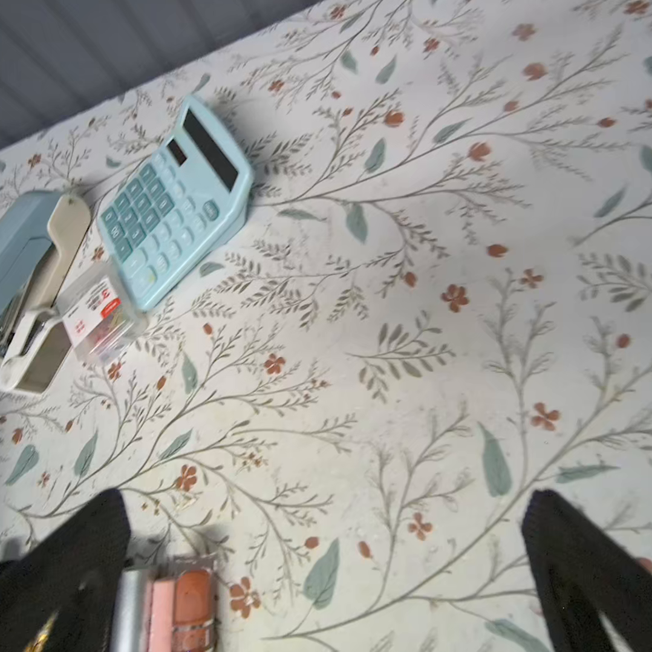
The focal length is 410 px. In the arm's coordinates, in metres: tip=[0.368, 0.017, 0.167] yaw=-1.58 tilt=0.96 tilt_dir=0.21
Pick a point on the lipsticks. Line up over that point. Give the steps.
Lipsticks: at (172, 608)
Spot straight below the gripper: (415, 507)
Error right in the image ≈ -0.142 m
Error up in the image ≈ -0.050 m
Image right, in the arm's axes = (cos(yaw), sin(yaw)) = (cos(-1.58), sin(-1.58)) = (-0.009, -1.000)
Image up, in the arm's axes = (-sin(yaw), cos(yaw)) = (1.000, -0.009)
Move = error right × image right + error up × image up = -0.142 × (-0.009, -1.000) + (-0.050) × (1.000, -0.009) = (-0.049, 0.142) m
Goal = tip + move = (0.368, 0.017) + (-0.049, 0.142) = (0.319, 0.159) m
Distance to move = √((-0.049)² + 0.142²) = 0.150 m
Lined up to begin with (within 0.02 m)? 0.150 ≥ 0.02, so no
